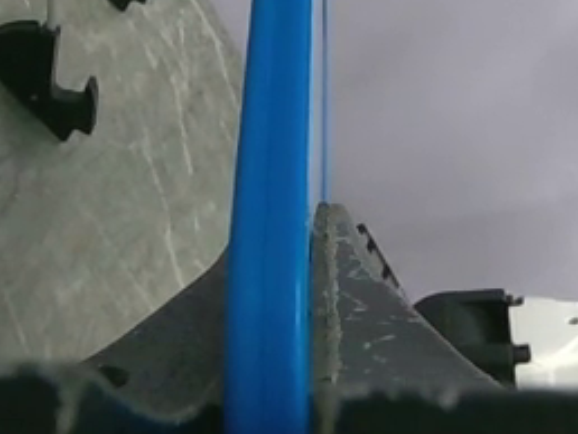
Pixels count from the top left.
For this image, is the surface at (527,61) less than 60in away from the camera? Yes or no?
Yes
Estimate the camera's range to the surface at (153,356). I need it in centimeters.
8.4cm
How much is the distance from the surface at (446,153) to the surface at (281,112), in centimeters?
72.5cm
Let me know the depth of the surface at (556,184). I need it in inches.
30.3in
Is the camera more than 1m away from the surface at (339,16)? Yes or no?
No
